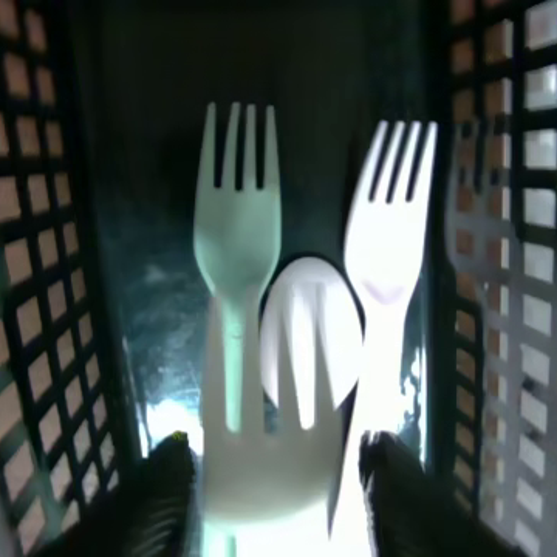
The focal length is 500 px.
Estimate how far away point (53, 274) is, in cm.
11.4
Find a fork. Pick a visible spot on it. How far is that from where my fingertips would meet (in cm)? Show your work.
Where the fingertips would meet: pixel (270, 457), depth ≈ 9.5 cm
Fork: pixel (237, 214), depth ≈ 14.0 cm
Forward = object depth - fingertip depth = 14.0 - 9.5 = 4.5 cm
Right of the fingertips ≈ -1.0 cm
Down from the fingertips ≈ -5.2 cm
Straight-line distance = √(forward² + right² + down²) = √(4.5² + (-1.0)² + (-5.2)²) = 6.9 cm
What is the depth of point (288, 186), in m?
0.150
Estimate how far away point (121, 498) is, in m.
0.067
